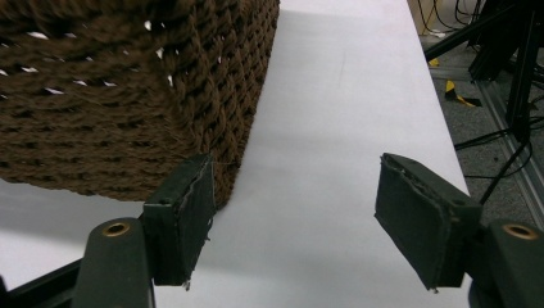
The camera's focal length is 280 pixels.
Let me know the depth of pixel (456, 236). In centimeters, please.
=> 6.6 centimeters.
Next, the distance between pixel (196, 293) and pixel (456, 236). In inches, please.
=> 4.6 inches.
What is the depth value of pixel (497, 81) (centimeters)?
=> 115.1 centimeters.
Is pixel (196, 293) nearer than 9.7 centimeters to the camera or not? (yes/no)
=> No.
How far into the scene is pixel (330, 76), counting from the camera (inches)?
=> 9.3 inches.
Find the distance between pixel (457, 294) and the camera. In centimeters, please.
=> 12.7 centimeters.
